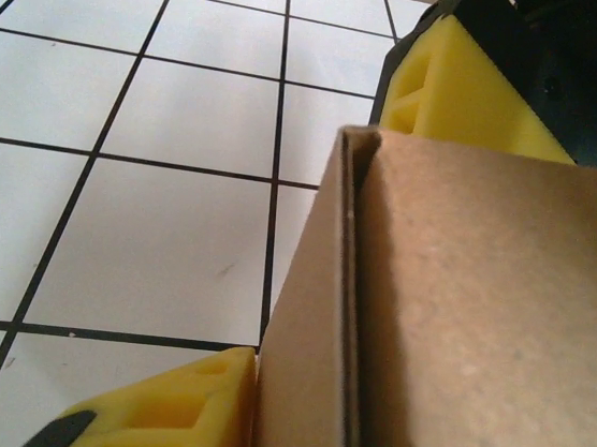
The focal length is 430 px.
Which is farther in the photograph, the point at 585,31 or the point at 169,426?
the point at 585,31

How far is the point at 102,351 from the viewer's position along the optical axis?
0.170 meters

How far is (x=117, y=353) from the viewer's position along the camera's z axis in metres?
0.171

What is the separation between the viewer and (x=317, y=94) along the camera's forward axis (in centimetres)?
30.4

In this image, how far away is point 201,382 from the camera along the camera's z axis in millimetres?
75

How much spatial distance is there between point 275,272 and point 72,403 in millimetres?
98

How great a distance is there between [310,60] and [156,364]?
25.3cm

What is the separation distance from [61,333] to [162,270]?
47 mm

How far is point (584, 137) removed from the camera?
108mm

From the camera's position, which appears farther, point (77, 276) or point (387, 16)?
point (387, 16)

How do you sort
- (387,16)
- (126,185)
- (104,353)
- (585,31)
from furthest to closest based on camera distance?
(387,16)
(126,185)
(104,353)
(585,31)

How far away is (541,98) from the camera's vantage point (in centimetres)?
10.2

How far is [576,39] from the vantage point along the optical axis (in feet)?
0.344

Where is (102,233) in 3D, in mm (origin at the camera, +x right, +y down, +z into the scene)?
(-94, 5, 202)

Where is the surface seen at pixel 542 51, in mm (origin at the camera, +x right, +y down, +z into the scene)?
(60, -42, 103)

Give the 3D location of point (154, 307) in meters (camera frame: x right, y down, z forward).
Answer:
(-0.063, 0.036, 0.185)

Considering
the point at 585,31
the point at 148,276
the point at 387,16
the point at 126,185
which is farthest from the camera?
the point at 387,16

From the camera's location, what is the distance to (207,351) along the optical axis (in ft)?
0.587

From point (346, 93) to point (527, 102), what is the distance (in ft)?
0.734

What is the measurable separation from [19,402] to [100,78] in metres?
0.197

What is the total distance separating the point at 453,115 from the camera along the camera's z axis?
9.0 centimetres

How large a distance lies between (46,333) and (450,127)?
16.9 centimetres

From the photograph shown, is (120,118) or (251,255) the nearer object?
(251,255)
